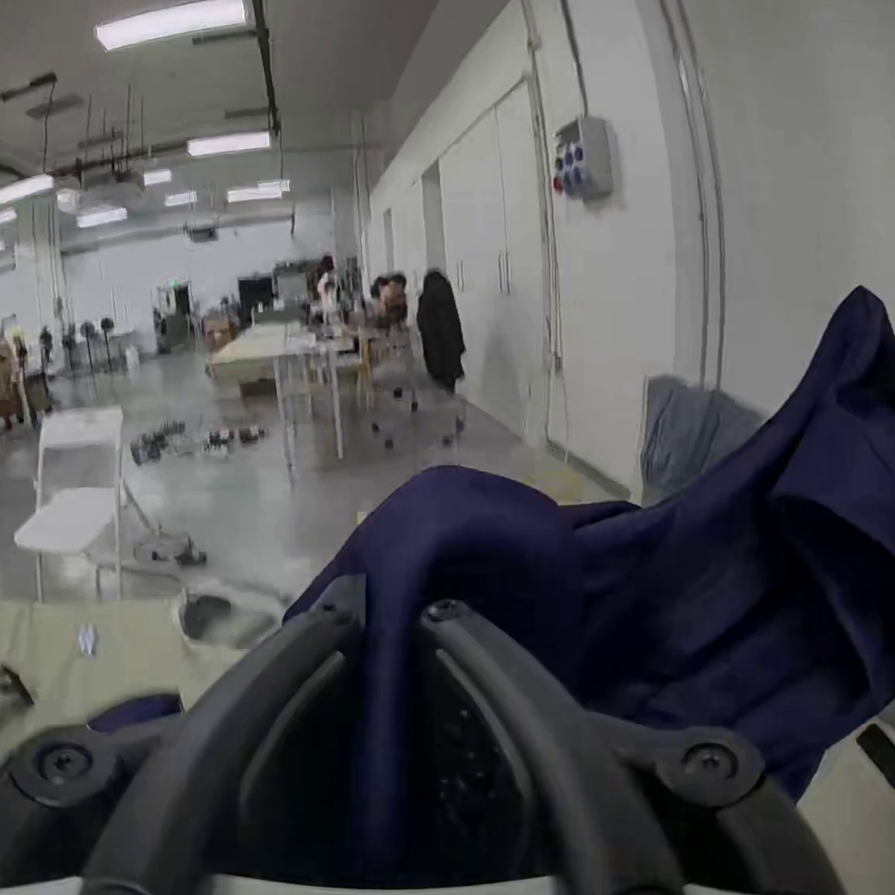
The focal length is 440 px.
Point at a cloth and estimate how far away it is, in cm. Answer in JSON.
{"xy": [440, 326], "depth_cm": 279.4}
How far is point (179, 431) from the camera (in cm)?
360.5
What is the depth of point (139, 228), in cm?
507.9
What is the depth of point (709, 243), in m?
1.44
